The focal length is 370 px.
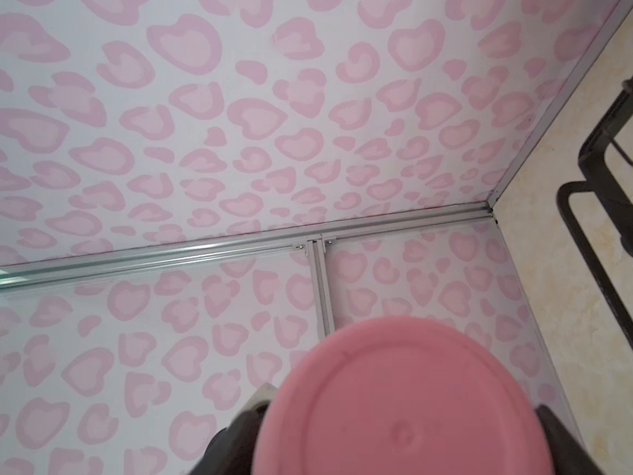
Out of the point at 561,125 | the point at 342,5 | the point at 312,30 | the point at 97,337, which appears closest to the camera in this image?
the point at 342,5

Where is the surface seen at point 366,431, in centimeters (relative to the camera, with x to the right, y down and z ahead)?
(1.0, 3.6, 7.4)

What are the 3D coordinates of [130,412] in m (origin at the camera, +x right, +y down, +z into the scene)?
(-0.296, 0.268, 0.690)

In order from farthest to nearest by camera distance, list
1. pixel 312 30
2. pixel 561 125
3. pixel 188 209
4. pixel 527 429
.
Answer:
pixel 188 209 → pixel 561 125 → pixel 312 30 → pixel 527 429

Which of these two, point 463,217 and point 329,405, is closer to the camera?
point 329,405

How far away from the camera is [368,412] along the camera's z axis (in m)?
0.076

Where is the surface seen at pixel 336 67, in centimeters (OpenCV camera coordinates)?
(2.8, -20.3, 46.4)

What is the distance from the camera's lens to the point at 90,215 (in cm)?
68.0

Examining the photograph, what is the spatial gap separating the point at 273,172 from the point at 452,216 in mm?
410

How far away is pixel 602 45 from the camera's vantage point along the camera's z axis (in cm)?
41.1

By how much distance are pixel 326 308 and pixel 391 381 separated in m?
0.648

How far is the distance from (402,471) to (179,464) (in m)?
0.693

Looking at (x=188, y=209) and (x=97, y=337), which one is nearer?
(x=188, y=209)

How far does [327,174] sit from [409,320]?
576 mm

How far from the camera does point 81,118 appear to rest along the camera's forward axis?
51.6 cm

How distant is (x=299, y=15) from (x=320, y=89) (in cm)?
10.1

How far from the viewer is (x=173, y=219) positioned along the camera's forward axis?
716 mm

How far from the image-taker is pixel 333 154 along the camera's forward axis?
607 millimetres

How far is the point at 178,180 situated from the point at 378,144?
31.9 cm

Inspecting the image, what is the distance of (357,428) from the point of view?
7.4cm

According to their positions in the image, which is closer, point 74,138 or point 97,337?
point 74,138

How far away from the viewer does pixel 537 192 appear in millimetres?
581

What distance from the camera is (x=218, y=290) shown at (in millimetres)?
765
